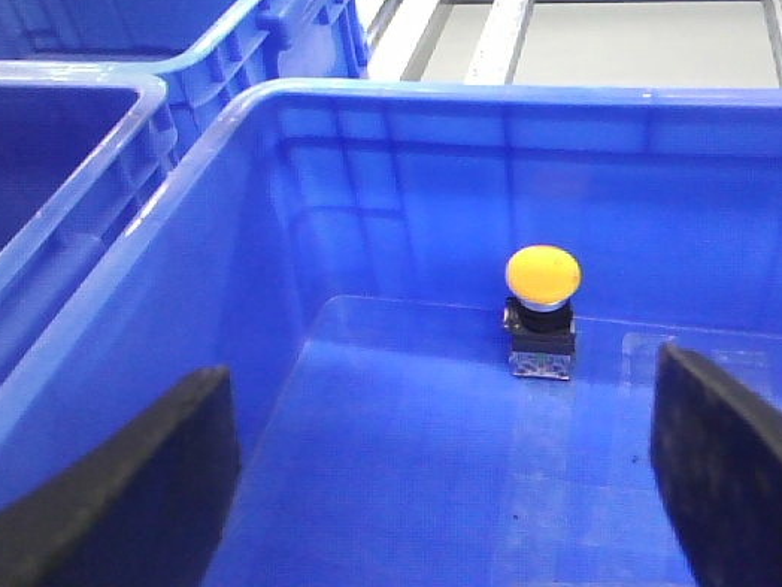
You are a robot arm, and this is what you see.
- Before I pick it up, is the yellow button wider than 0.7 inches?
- yes
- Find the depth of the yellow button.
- 14.3 inches
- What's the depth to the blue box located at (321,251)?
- 17.2 inches
